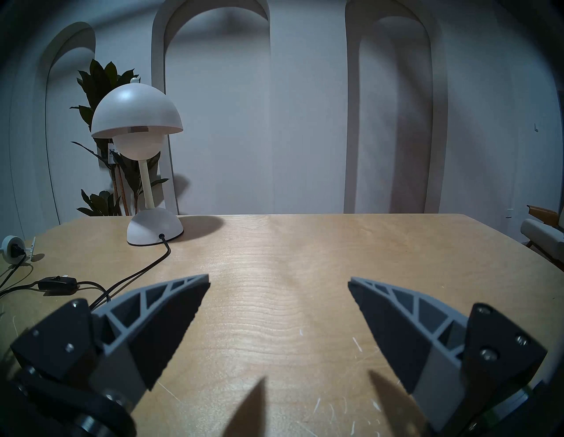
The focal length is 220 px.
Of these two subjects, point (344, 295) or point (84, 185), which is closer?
point (344, 295)

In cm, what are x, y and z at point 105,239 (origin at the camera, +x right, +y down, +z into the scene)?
(-38.7, 5.0, 43.3)

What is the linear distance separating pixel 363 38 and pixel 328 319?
6.653 feet

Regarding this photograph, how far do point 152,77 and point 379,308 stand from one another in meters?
1.795

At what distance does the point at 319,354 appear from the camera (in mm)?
174

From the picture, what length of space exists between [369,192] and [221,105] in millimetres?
1358

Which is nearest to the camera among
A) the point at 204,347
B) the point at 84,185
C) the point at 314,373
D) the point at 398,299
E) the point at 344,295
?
the point at 398,299

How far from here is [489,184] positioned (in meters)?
1.571

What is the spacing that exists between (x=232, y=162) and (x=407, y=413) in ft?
5.546

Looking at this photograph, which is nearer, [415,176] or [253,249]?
[253,249]

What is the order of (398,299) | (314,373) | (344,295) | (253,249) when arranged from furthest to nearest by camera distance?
(253,249) > (344,295) > (314,373) > (398,299)

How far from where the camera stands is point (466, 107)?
1.409 meters

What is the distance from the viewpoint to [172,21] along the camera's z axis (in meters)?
1.330

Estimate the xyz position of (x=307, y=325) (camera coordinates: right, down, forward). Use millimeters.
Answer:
(28, 108, 207)

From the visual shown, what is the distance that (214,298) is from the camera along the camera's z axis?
24.9 cm

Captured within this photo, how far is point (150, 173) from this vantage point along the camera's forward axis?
1452mm

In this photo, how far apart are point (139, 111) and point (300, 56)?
1.369 metres

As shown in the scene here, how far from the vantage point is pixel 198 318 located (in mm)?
217

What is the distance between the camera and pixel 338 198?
5.127 feet

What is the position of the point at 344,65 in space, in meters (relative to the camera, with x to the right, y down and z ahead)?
(0.439, -1.012, 1.314)

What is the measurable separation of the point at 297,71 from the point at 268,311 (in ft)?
5.055

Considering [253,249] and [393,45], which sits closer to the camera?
[253,249]

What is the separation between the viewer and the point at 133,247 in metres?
0.393
